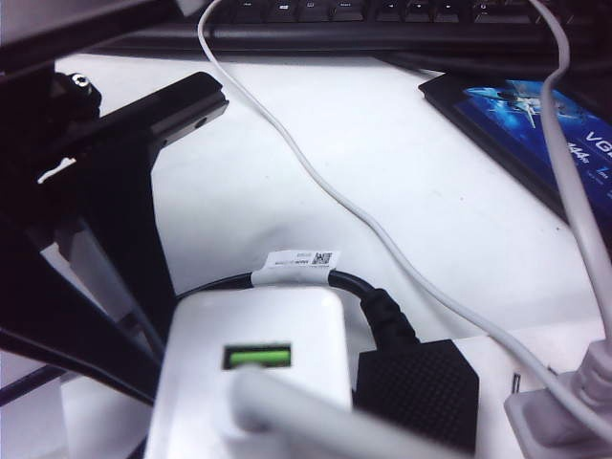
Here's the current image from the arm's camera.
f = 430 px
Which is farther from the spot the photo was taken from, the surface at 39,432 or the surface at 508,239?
the surface at 508,239

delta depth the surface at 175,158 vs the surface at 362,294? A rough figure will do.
115 millimetres

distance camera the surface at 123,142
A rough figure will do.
145 millimetres

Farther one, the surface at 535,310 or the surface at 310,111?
the surface at 310,111

